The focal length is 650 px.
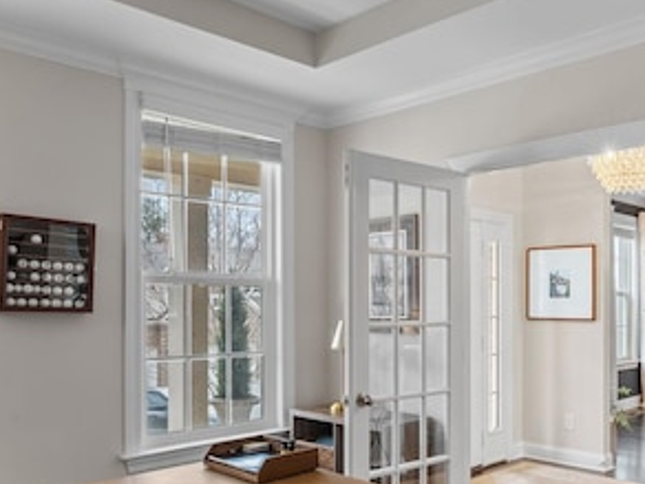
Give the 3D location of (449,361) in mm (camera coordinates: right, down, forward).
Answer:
(707, 661, 3509)

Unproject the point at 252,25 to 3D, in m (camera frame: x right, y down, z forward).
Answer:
(-0.31, -0.99, 3.23)

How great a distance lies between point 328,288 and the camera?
164 inches

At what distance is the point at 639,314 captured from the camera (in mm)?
8080

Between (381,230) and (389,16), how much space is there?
1.00m

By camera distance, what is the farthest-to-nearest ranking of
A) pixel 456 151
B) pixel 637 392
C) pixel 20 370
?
pixel 637 392 > pixel 456 151 > pixel 20 370

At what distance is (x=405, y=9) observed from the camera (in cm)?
304

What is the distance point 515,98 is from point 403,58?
1.94 feet

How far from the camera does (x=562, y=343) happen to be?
18.2ft

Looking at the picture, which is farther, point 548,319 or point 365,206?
point 548,319

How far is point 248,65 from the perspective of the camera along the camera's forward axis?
3442mm

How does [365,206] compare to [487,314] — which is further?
[487,314]

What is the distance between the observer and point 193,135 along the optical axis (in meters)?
3.65

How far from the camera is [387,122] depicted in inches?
157

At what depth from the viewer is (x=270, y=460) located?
210 cm

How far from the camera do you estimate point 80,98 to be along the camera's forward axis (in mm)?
3245

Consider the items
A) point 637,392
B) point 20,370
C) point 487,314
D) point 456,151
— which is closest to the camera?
point 20,370

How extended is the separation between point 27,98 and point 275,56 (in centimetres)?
113

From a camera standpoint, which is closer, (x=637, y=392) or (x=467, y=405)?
(x=467, y=405)

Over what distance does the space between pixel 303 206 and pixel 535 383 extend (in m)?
2.93

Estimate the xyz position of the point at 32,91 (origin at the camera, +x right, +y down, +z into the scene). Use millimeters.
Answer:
(-1276, -649, 3111)

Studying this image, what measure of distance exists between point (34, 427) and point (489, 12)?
2659 mm

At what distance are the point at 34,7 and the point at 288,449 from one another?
2049mm
